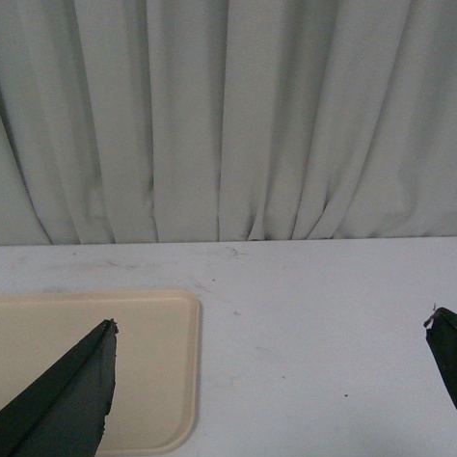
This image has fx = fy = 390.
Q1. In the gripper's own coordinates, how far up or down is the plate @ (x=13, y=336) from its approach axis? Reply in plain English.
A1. The gripper's vertical error to the plate @ (x=13, y=336), expressed in its own frame, is 26.0 cm down.

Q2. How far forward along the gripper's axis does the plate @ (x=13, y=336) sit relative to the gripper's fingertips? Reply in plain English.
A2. Counting only the direction the gripper points, the plate @ (x=13, y=336) is ahead of the jaw tips by 25.4 cm.

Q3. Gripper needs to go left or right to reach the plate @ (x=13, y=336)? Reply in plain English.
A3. Relative to the end effector, the plate @ (x=13, y=336) falls on the left.

